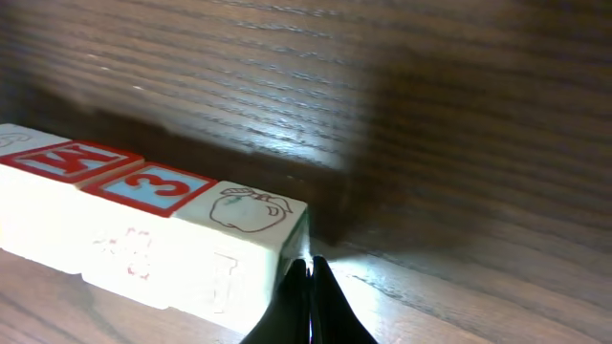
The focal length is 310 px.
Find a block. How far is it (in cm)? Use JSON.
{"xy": [48, 171], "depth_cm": 8.7}
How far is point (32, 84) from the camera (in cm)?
11.3
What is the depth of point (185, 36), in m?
0.093
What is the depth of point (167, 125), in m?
0.103
